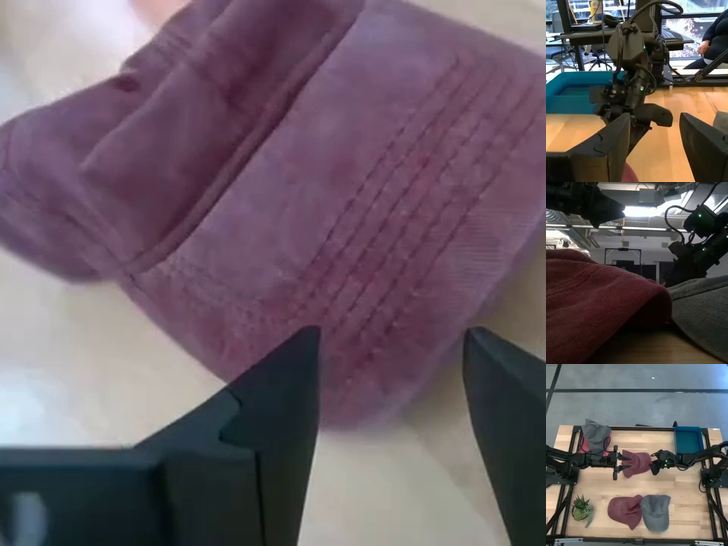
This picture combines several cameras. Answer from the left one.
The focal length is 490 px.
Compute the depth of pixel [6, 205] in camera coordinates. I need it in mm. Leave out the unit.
181
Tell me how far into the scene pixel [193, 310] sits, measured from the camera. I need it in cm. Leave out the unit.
15.1
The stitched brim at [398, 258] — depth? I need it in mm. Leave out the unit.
118
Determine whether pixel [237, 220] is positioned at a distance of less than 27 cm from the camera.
Yes
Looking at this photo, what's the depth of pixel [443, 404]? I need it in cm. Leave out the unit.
13.5
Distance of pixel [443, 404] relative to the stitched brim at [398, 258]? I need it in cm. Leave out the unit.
4.7
